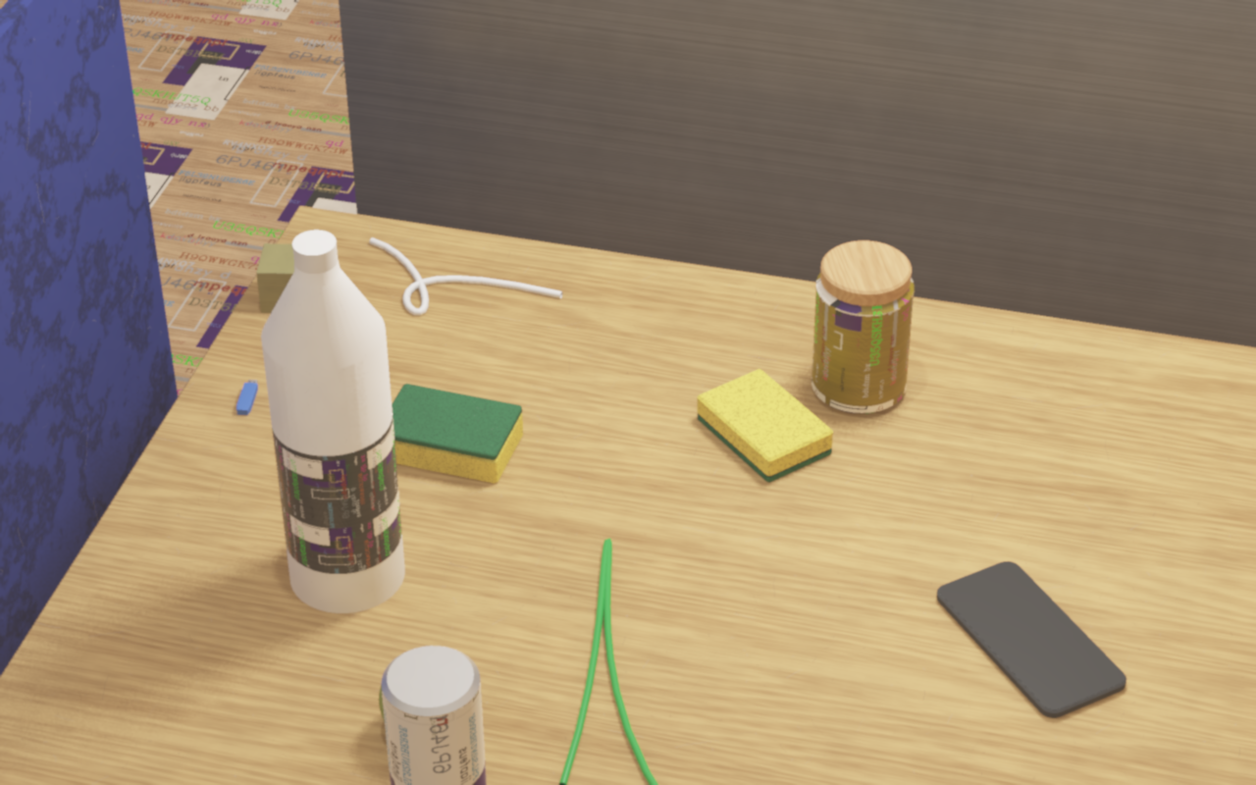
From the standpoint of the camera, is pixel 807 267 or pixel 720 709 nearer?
pixel 720 709

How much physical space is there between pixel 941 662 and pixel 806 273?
2.146 ft

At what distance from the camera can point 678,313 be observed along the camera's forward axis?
88.08 inches

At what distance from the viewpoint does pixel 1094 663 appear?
188.8cm

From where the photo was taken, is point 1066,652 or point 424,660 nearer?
point 424,660

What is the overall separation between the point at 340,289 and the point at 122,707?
35.1 centimetres

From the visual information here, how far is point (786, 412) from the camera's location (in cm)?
209.0

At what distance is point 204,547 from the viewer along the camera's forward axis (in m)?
2.005

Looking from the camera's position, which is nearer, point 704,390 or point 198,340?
point 704,390

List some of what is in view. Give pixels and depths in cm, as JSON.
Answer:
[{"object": "phone", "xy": [1031, 639], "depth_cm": 190.8}]

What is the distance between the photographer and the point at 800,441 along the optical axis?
6.764 feet

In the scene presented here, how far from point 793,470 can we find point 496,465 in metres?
0.238

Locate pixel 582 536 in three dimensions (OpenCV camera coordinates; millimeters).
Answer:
(-36, 112, 2012)

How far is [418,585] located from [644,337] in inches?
14.00

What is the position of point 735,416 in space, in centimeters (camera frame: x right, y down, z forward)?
(8.7, 1.9, 208.6)

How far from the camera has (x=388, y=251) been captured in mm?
2307

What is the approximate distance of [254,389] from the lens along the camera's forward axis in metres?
2.147

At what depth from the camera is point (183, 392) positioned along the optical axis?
215.6cm
